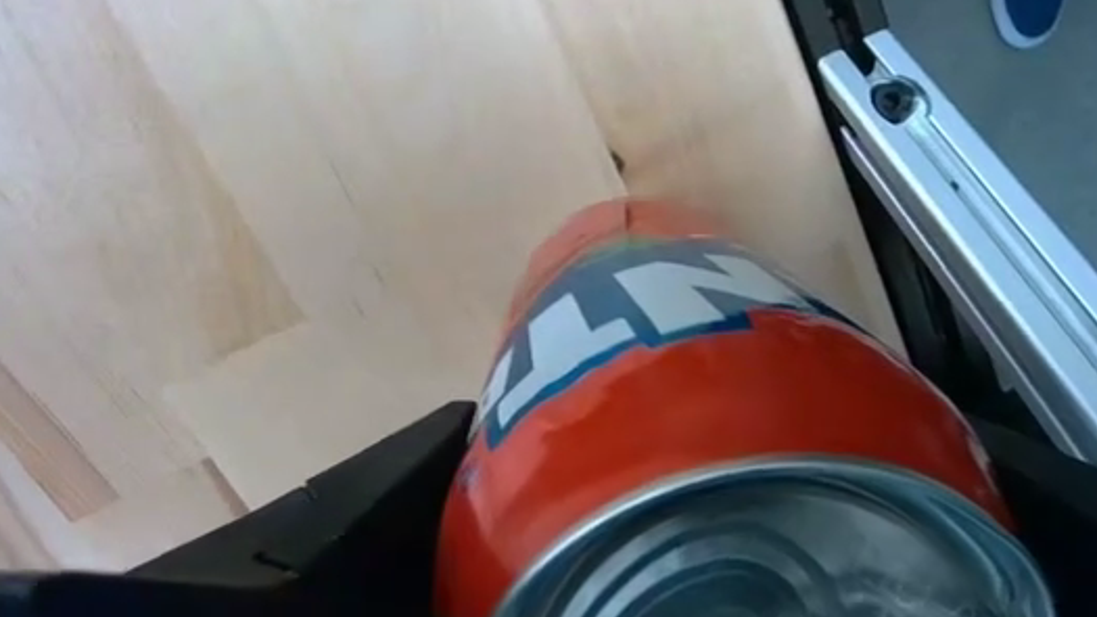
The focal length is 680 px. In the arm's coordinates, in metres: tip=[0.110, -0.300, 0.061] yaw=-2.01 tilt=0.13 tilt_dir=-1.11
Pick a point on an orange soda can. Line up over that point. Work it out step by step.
Orange soda can: at (715, 454)
Spot straight below the gripper: (696, 433)
Offset right in the image ≈ -0.008 m (measured in the arm's xy plane; from this camera angle, the point appears right of the landing spot)
Offset up in the image ≈ 0.021 m (measured in the arm's xy plane; from this camera angle, the point appears below the landing spot)
Image right, in the arm's axes = (cos(yaw), sin(yaw)) = (cos(-2.01), sin(-2.01)) = (-0.425, -0.905)
Image up, in the arm's axes = (-sin(yaw), cos(yaw)) = (0.905, -0.425)
Move = offset right × image right + offset up × image up = -0.008 × (-0.425, -0.905) + 0.021 × (0.905, -0.425) = (0.022, -0.002) m
New position = tip + move = (0.110, -0.300) + (0.022, -0.002) = (0.132, -0.302) m
Length of the move = √(0.022² + (-0.002)²) = 0.022 m
Lined up already (within 0.02 m)? 0.022 ≥ 0.02, so no
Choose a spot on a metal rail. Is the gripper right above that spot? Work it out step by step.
Metal rail: at (1027, 291)
Spot straight below the gripper: (696, 433)
Offset right in the image ≈ 0.073 m
Offset up in the image ≈ 0.017 m
Image right, in the arm's axes = (cos(yaw), sin(yaw)) = (cos(-2.01), sin(-2.01)) = (-0.425, -0.905)
Image up, in the arm's axes = (-sin(yaw), cos(yaw)) = (0.905, -0.425)
Move = offset right × image right + offset up × image up = 0.073 × (-0.425, -0.905) + 0.017 × (0.905, -0.425) = (-0.016, -0.073) m
New position = tip + move = (0.110, -0.300) + (-0.016, -0.073) = (0.094, -0.373) m
Length of the move = √((-0.016)² + (-0.073)²) = 0.075 m
Lined up (within 0.02 m)? 0.075 ≥ 0.02, so no
